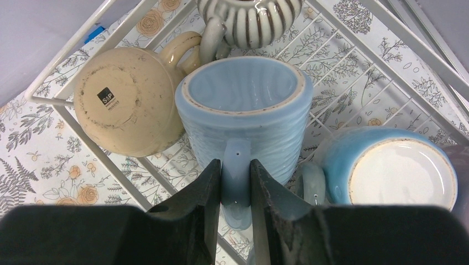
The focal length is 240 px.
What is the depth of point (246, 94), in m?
0.190
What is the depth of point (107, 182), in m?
0.332
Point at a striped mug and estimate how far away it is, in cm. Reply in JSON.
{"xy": [248, 23], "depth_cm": 19.7}
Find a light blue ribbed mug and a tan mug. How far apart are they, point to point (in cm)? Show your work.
Light blue ribbed mug: pixel (243, 97), depth ≈ 19.0 cm
Tan mug: pixel (129, 79), depth ≈ 18.6 cm
Gap across the image ≈ 9.0 cm
Depth gap = 19.0 - 18.6 = 0.4 cm
Total distance = sqrt(gap across the image^2 + depth gap^2) = sqrt(9.0^2 + 0.4^2) = 9.0 cm
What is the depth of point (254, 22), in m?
0.195
